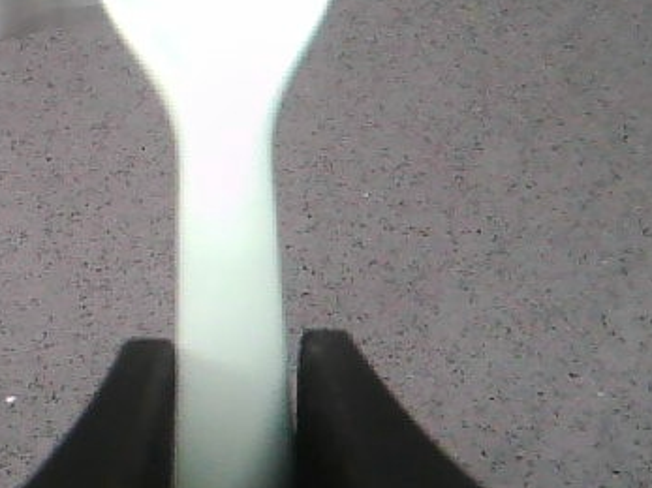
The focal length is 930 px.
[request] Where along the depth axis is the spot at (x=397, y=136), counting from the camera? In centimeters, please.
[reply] 59.4
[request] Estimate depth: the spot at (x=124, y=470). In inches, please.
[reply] 3.3
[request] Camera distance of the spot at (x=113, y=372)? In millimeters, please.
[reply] 103
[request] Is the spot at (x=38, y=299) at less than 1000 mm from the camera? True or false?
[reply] True.
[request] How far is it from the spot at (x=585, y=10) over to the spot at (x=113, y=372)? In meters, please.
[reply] 0.643
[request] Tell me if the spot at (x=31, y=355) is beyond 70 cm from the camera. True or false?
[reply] False.
